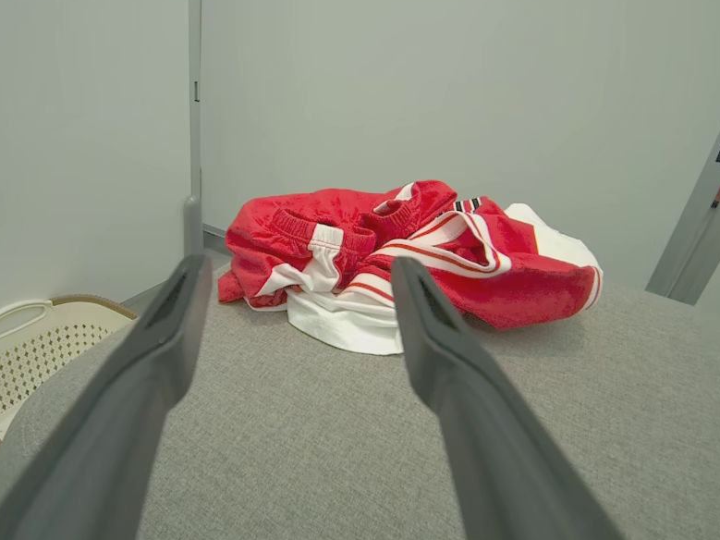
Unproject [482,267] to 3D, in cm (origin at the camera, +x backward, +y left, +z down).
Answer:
(-32.3, -8.1, -0.2)

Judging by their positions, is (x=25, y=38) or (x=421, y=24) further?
(x=421, y=24)

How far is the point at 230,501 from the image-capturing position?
236mm

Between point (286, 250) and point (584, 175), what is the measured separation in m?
0.632

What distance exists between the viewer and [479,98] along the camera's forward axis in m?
0.795

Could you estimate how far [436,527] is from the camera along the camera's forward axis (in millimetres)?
240

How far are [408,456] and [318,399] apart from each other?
0.206 feet

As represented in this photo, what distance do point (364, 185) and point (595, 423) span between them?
69.0 centimetres

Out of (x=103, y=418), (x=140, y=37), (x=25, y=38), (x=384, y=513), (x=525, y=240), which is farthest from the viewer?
(x=140, y=37)

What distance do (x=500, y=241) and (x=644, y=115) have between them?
0.531 metres

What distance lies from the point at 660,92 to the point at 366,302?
2.074 ft

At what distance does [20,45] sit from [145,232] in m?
0.354

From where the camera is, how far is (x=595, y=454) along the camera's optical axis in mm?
290

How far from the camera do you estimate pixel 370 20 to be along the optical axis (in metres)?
0.799

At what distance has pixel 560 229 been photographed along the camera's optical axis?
835mm

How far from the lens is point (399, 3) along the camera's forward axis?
773mm

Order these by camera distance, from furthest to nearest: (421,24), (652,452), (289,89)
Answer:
(289,89), (421,24), (652,452)

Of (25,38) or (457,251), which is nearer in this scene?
(457,251)

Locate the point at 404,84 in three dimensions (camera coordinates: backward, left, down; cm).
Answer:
(-82.6, -8.0, -33.8)

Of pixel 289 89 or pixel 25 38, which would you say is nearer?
pixel 25 38

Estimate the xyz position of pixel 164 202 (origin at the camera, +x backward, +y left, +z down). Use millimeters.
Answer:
(-771, 351, -121)

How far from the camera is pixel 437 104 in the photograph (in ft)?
2.694

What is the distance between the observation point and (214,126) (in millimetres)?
1006
